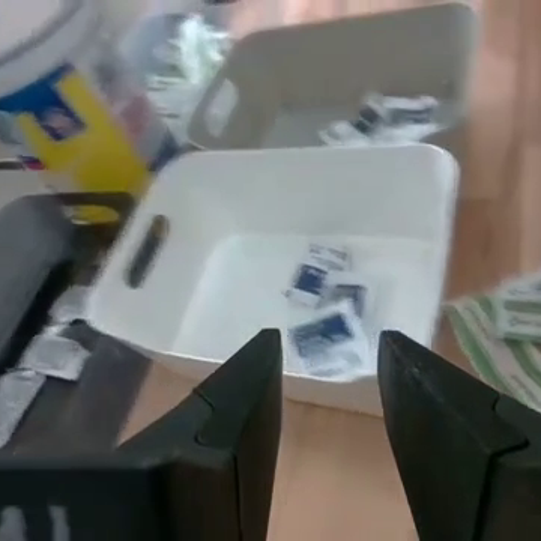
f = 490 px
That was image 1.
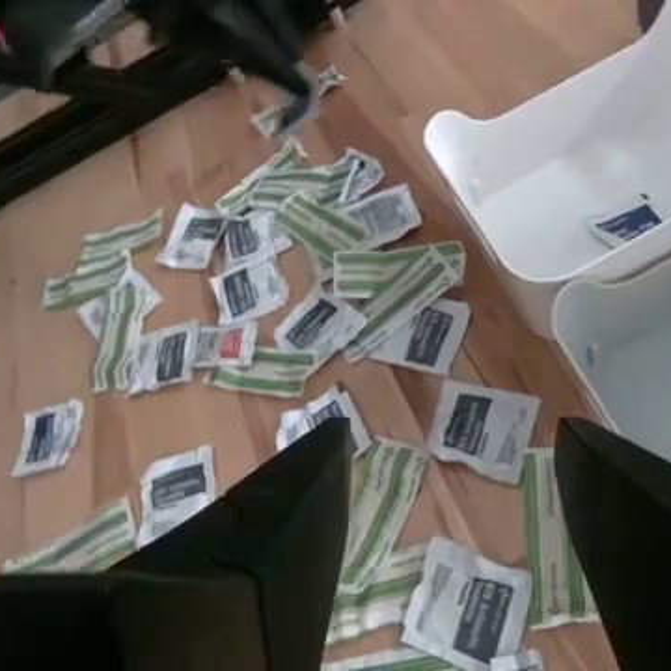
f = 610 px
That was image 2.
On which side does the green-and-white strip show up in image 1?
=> Right.
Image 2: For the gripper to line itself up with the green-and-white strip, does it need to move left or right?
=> Right.
